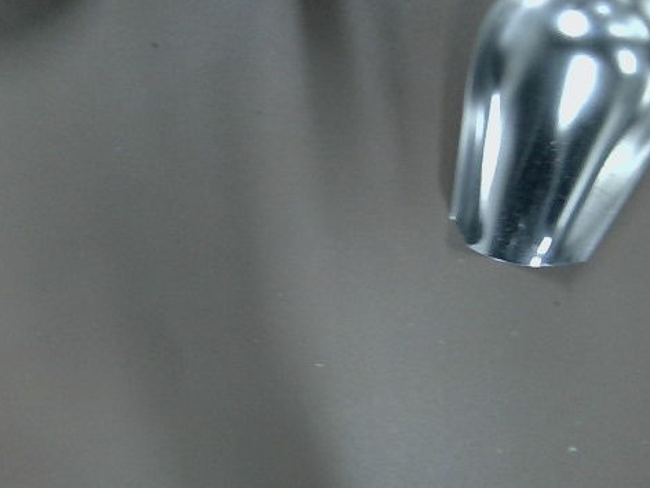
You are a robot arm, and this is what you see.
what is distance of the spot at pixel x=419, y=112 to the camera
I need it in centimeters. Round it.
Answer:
around 34 centimeters
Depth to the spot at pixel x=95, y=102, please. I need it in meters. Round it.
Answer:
around 0.34 meters
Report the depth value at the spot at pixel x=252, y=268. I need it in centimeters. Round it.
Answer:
around 34 centimeters
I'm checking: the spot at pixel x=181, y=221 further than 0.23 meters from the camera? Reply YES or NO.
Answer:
YES
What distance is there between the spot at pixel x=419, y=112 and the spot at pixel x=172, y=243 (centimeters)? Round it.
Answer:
around 15 centimeters
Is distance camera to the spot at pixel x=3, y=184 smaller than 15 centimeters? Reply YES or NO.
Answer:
NO
